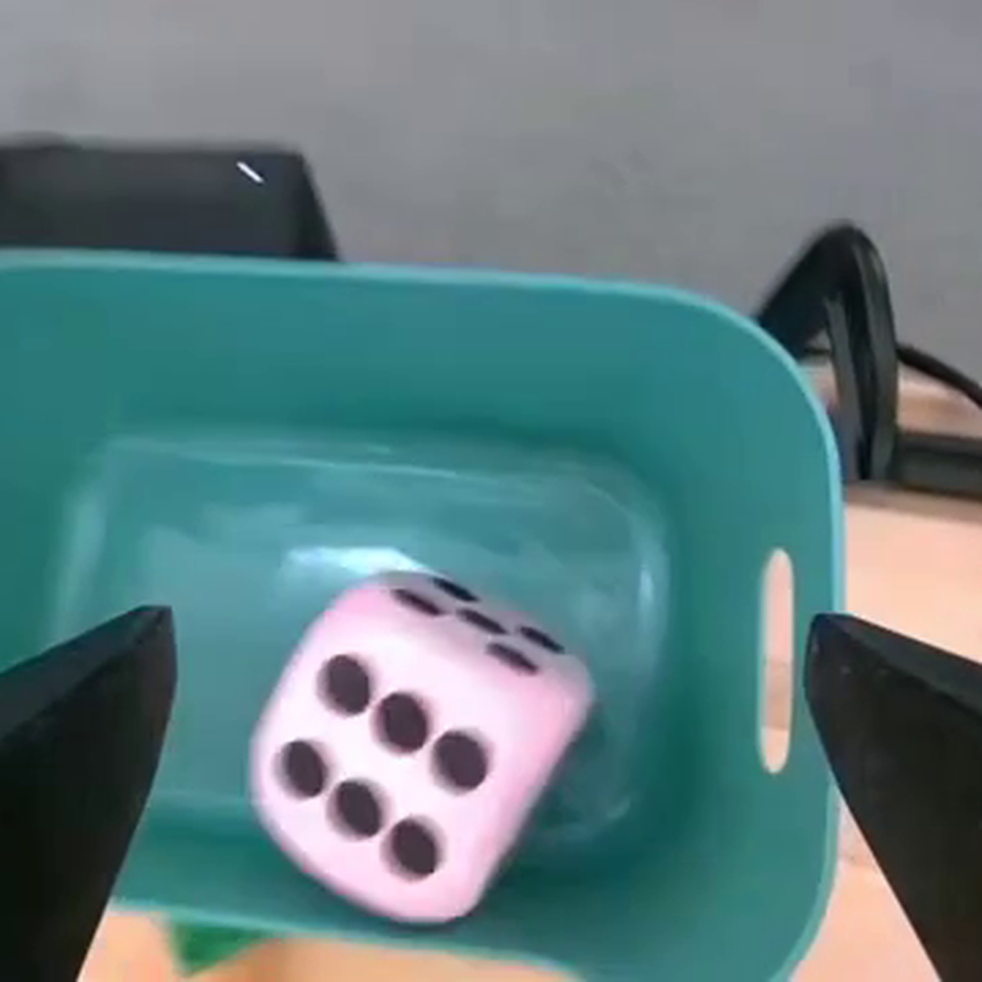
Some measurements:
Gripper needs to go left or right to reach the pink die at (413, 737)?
Hmm, left.
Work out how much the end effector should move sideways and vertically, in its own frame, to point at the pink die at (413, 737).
It's 11 mm to the left and 102 mm down in the gripper's frame.
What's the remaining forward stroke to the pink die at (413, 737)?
Approx. 122 mm.
